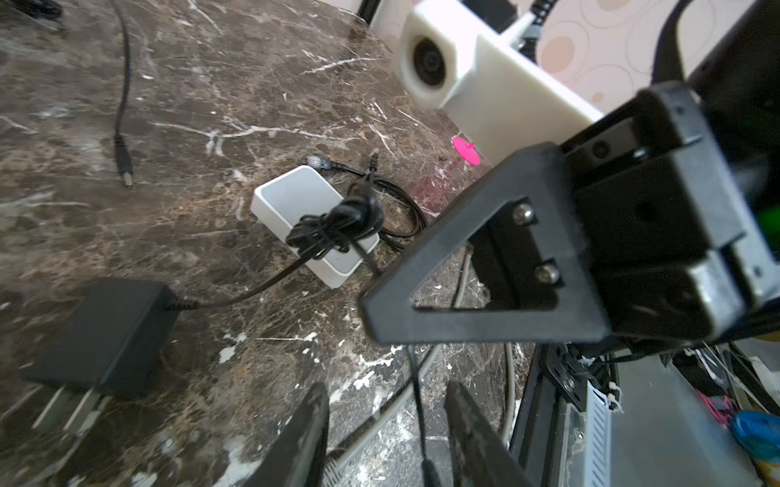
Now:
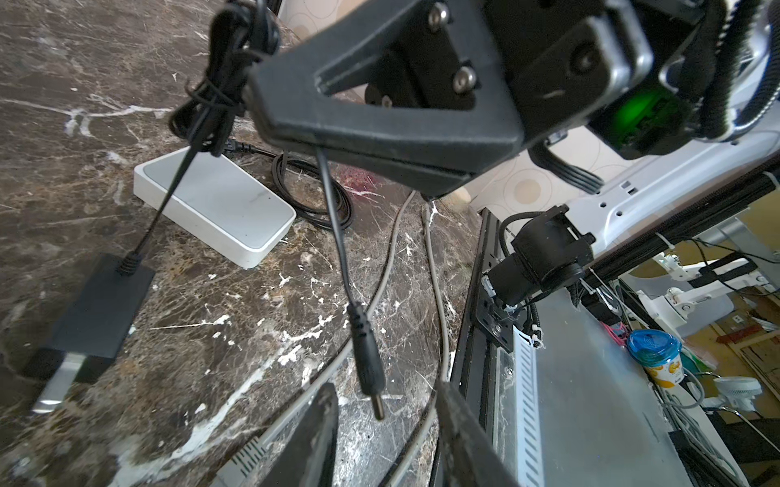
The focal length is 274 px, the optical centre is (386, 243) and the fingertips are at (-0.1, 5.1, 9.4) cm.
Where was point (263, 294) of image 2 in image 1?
[345, 315]
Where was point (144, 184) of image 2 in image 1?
[261, 205]
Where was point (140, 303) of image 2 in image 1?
[250, 313]
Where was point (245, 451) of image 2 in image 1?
[325, 473]
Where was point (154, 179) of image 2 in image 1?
[269, 201]
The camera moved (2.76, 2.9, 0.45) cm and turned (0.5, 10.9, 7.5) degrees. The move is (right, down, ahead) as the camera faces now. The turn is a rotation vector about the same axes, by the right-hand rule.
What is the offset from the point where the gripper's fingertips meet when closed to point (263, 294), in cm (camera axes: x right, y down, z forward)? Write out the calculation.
Same point in image 1: (345, 315)
Lens distortion: small
With the camera's turn undone = (345, 315) rotated by (-0.5, -10.9, -7.5) degrees = (300, 329)
Disparity in x = 300 - 263 = 37 px
Pixels from centre = 300 - 386 = -86 px
Depth = (focal length · move right - pixels from centre · move ahead) / disparity = (274 · 2.76 - (-86) · 0.45) / 37 = (756.24 - (-38.7)) / 37 = 794.94 / 37 = 21.5 cm
Right of the camera ≈ -9.7 cm
Down from the camera ≈ 3.8 cm
Offset = (right, down, depth) - fingertips = (-9.7, 3.8, 21.5) - (-0.1, 5.1, 9.4) = (-9.6, -1.3, 12.1) cm
If I closed now, would that point be between the fingertips? no
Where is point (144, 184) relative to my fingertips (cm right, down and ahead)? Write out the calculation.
Same point in image 1: (261, 205)
Lens distortion: small
With the camera's turn undone = (261, 205) rotated by (-0.5, -10.9, -7.5) degrees = (187, 225)
Disparity in x = 187 - 144 = 43 px
Pixels from centre = 187 - 386 = -199 px
Depth = (focal length · move right - pixels from centre · move ahead) / disparity = (274 · 2.76 - (-199) · 0.45) / 43 = (756.24 - (-89.55)) / 43 = 845.79 / 43 = 19.7 cm
Right of the camera ≈ -17.4 cm
Down from the camera ≈ -4.0 cm
Offset = (right, down, depth) - fingertips = (-17.4, -4.0, 19.7) - (-0.1, 5.1, 9.4) = (-17.3, -9.1, 10.3) cm
If I closed now, would that point be between the fingertips? no
